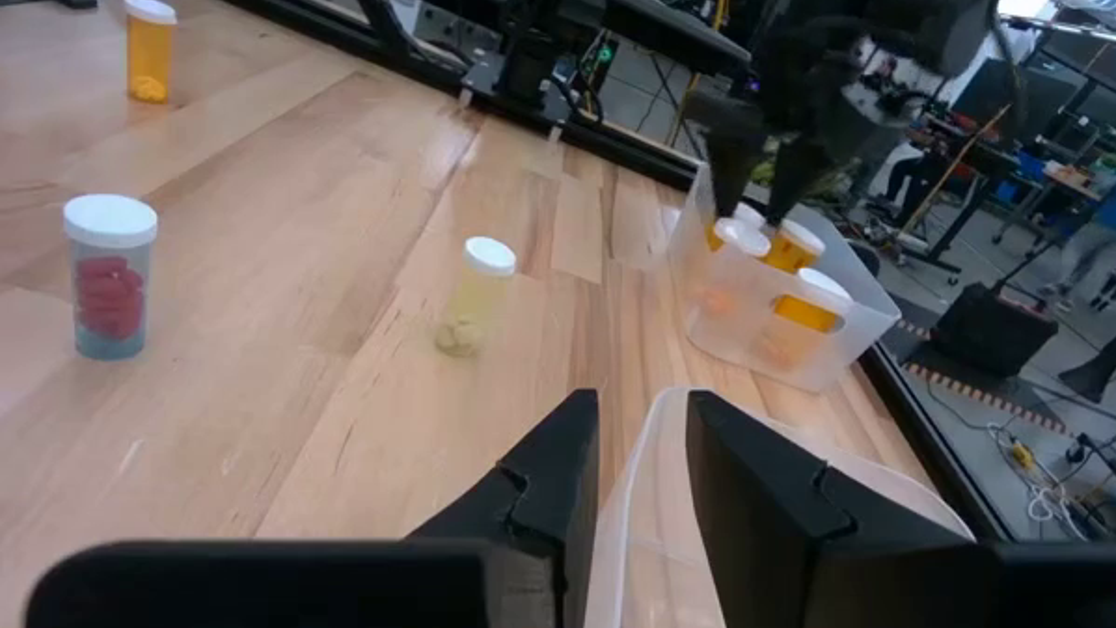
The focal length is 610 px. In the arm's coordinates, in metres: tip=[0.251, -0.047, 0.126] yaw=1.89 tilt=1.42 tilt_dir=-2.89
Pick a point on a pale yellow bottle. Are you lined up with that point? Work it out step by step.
Pale yellow bottle: at (490, 259)
Spot straight below the gripper: below the image
Offset right in the image: about -0.033 m
Offset up in the image: about 0.188 m
Image right, in the arm's axes = (cos(yaw), sin(yaw)) = (cos(1.89), sin(1.89)) = (-0.314, 0.949)
Image up, in the arm's axes = (-sin(yaw), cos(yaw)) = (-0.949, -0.314)
Move = offset right * image right + offset up * image up = -0.033 * (-0.314, 0.949) + 0.188 * (-0.949, -0.314) = (-0.168, -0.090) m
Target = tip + move = (0.251, -0.047) + (-0.168, -0.090) = (0.083, -0.137) m
Distance to move = sqrt((-0.168)^2 + (-0.090)^2) = 0.191 m
Lined up (within 0.02 m)? 0.191 >= 0.02, so no
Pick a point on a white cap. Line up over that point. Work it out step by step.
White cap: at (108, 220)
Spot straight below the gripper: below the image
Offset right in the image: about -0.164 m
Offset up in the image: about 0.115 m
Image right, in the arm's axes = (cos(yaw), sin(yaw)) = (cos(1.89), sin(1.89)) = (-0.314, 0.949)
Image up, in the arm's axes = (-sin(yaw), cos(yaw)) = (-0.949, -0.314)
Move = offset right * image right + offset up * image up = -0.164 * (-0.314, 0.949) + 0.115 * (-0.949, -0.314) = (-0.058, -0.192) m
Target = tip + move = (0.251, -0.047) + (-0.058, -0.192) = (0.193, -0.239) m
Distance to move = sqrt((-0.058)^2 + (-0.192)^2) = 0.201 m
Lined up already (within 0.02 m)? 0.201 >= 0.02, so no
